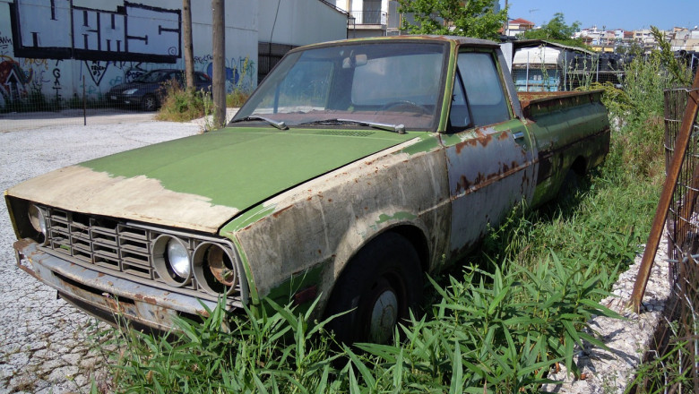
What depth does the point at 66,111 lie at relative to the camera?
1836 cm

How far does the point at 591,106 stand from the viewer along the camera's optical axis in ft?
18.3

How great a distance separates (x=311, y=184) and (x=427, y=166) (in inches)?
31.5

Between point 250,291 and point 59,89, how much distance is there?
20518 mm

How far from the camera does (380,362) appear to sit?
2578mm

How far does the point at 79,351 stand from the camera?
2936 mm

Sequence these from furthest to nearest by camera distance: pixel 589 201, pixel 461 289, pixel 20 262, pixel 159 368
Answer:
pixel 589 201 → pixel 20 262 → pixel 461 289 → pixel 159 368

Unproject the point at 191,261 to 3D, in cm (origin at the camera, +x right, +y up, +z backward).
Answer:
(-62, -25, -217)

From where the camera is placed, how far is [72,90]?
1992 centimetres

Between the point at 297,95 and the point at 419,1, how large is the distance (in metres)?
15.3

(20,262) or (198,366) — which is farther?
(20,262)

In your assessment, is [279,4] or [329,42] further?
[279,4]

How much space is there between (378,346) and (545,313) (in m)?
0.76

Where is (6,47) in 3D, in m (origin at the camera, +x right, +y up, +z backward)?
(-11.04, 4.83, -17.94)

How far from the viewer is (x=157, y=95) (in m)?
19.0

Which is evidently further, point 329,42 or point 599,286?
point 329,42

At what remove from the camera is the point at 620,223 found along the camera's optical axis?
4.49m

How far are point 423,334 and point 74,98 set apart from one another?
20.6m

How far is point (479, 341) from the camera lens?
2.29 metres

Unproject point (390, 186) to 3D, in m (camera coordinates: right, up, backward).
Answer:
(0.20, 0.05, -2.67)

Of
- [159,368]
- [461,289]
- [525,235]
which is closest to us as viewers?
[159,368]

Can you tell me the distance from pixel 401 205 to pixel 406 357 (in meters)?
0.82

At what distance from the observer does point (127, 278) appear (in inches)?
95.4
